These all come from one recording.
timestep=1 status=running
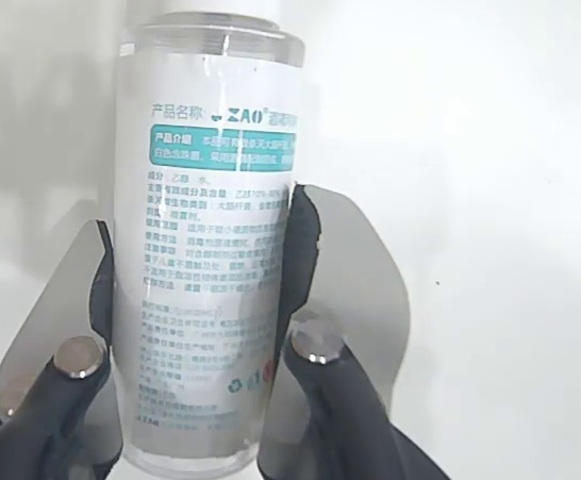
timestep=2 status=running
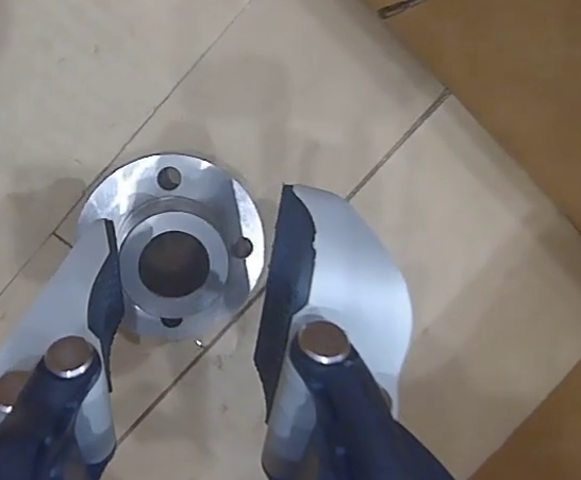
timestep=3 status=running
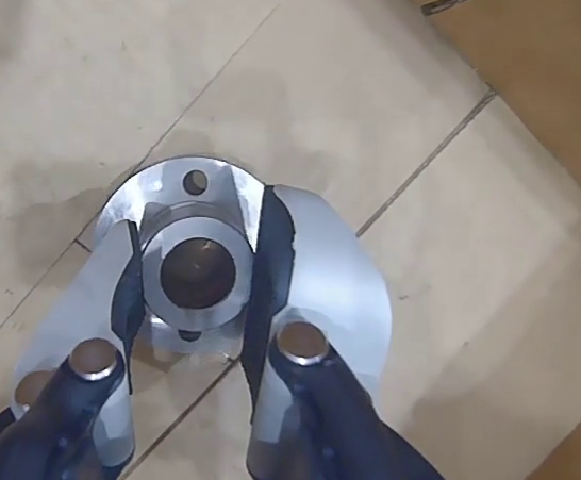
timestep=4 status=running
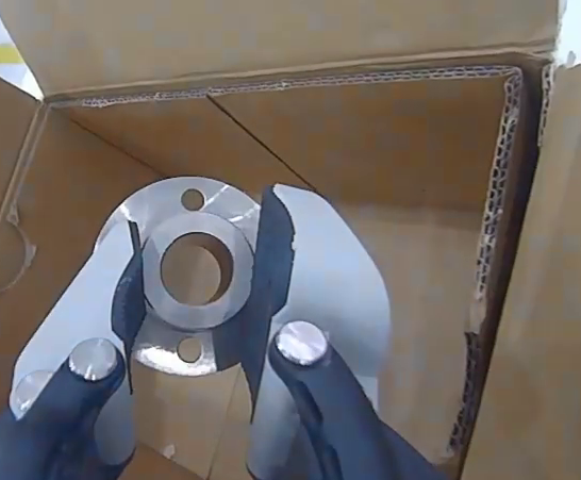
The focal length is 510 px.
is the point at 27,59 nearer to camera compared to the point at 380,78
No.
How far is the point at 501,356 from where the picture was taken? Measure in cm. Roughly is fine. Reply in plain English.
Its depth is about 16 cm.
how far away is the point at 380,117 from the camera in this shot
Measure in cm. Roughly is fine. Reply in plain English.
The point at 380,117 sits about 23 cm away.
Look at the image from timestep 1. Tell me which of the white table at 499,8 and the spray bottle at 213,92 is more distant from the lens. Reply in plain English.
The white table, it's more distant.
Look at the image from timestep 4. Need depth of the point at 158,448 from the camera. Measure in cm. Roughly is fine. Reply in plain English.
Roughly 39 cm.
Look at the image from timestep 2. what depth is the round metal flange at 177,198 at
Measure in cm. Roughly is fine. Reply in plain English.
The camera is 14 cm from the round metal flange at 177,198.
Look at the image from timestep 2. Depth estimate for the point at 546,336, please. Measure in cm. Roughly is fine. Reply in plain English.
It's roughly 20 cm from the lens.
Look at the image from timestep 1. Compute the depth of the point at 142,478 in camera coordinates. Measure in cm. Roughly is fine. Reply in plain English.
Roughly 17 cm from the viewpoint.
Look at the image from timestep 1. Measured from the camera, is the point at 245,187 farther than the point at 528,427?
No.
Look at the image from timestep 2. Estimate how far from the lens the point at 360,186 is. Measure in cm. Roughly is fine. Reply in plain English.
That's 16 cm.
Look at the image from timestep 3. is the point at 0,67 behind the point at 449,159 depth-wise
No.
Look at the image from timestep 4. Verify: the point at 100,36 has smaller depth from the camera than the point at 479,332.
No.
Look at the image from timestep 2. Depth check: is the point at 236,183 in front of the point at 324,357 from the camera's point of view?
No.
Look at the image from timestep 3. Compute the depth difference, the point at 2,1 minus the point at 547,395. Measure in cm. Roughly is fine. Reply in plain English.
Around -7 cm, I think.
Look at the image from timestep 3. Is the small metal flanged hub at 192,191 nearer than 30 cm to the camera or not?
Yes.
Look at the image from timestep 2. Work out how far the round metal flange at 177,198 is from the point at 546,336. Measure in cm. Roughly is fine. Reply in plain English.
Somewhere around 14 cm.
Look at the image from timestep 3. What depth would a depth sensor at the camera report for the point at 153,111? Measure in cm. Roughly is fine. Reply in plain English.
I'd say 13 cm.
